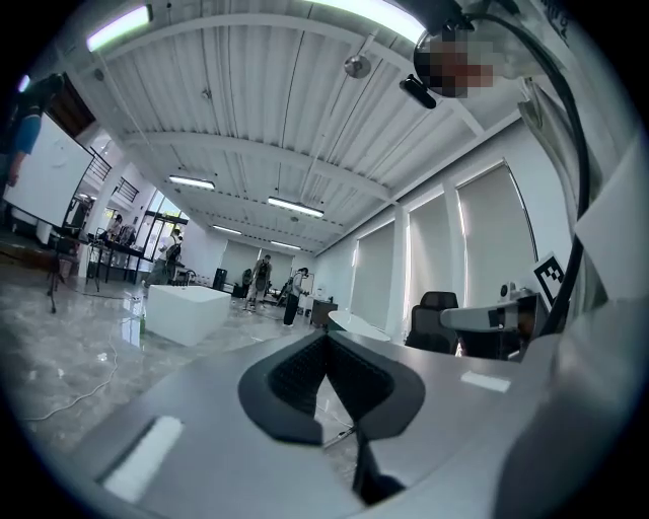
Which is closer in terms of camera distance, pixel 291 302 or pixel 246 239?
pixel 291 302

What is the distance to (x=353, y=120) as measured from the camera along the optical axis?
1.457 metres

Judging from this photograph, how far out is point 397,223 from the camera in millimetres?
2497

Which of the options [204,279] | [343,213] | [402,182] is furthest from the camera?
[204,279]

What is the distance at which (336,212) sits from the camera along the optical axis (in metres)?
3.658

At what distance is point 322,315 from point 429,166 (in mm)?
3858

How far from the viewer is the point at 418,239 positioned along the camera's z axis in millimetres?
2161

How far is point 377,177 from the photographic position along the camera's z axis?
232.9 centimetres

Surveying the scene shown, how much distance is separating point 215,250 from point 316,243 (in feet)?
11.824

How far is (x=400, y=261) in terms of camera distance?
7.417 feet

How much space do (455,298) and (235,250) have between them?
5.888 m

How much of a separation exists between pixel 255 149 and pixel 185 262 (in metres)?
4.986

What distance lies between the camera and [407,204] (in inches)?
91.54

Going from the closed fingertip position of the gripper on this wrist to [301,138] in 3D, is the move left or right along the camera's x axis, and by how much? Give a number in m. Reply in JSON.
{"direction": "left", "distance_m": 0.302}

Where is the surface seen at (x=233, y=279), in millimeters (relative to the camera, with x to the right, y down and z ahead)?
(-3142, 819, 4930)

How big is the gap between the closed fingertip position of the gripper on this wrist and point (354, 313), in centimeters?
363.0

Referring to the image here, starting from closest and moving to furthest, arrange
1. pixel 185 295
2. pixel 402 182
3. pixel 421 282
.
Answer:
pixel 185 295 < pixel 421 282 < pixel 402 182

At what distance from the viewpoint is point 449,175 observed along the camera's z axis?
1582 millimetres

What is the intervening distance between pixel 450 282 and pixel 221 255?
605.5 centimetres

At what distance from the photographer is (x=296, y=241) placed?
199.95 inches

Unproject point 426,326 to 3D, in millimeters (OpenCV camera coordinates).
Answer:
(956, 653, 1172)

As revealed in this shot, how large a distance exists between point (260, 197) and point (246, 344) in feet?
10.499

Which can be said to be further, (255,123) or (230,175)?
(230,175)

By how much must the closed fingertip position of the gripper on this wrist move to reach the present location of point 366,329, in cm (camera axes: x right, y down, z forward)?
(65.0, 105.2, 199.3)

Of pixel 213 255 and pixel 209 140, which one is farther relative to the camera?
pixel 213 255

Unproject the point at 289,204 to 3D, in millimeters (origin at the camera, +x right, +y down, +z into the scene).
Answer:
(-673, -1063, 2983)

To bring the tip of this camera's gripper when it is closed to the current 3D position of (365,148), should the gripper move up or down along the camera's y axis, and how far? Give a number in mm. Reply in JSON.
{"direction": "up", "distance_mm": 1564}
